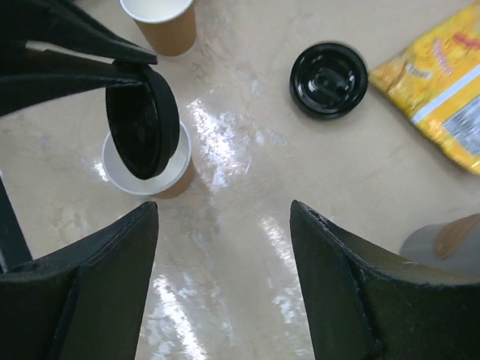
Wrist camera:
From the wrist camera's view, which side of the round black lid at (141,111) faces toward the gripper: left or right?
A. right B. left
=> A
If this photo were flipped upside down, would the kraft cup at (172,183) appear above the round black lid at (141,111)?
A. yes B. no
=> A
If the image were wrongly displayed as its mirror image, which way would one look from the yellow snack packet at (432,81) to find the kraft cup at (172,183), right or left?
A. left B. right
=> B
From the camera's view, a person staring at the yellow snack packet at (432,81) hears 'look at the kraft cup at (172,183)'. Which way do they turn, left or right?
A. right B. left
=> B
